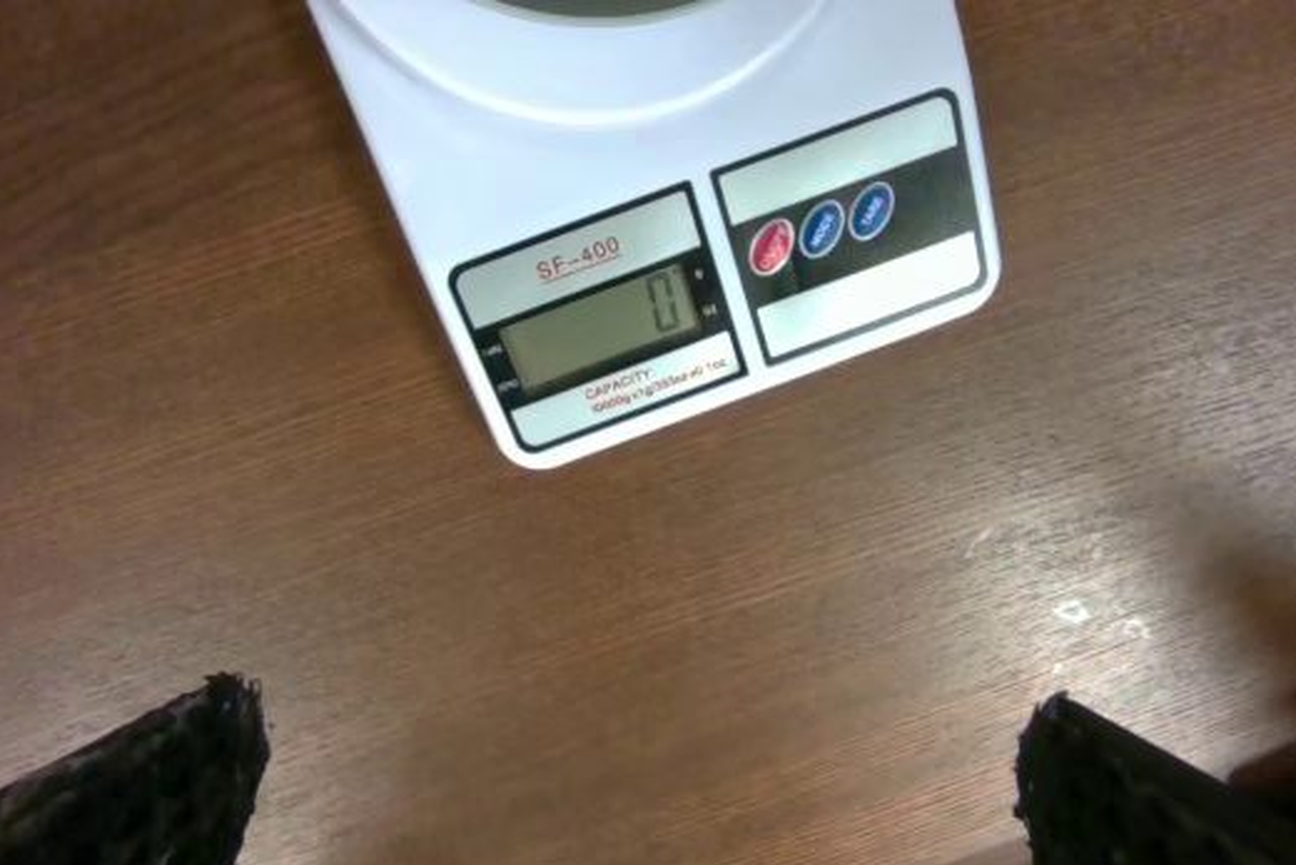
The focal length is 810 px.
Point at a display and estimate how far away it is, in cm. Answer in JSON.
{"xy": [631, 315], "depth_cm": 22.1}
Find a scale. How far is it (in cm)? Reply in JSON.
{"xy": [686, 175], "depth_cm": 21.0}
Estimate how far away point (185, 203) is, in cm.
22.1
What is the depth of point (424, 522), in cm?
24.9
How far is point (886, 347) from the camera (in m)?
0.25
